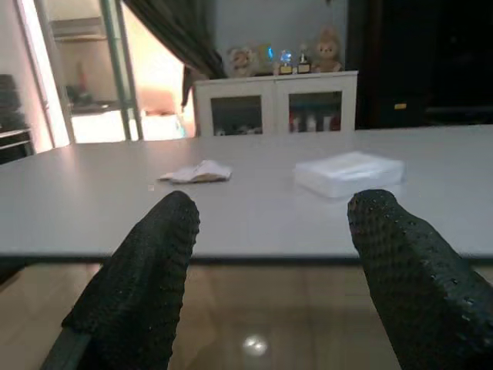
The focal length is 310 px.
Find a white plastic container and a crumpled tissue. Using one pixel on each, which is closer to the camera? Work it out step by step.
White plastic container: at (348, 171), depth ≈ 44.3 cm
Crumpled tissue: at (196, 173), depth ≈ 55.7 cm
Comparison: 44.3 < 55.7
Answer: white plastic container
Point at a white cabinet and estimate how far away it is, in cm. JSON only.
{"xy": [277, 105], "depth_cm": 125.5}
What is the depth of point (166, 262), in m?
0.07
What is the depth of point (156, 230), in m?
0.07
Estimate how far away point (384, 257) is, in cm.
7.8
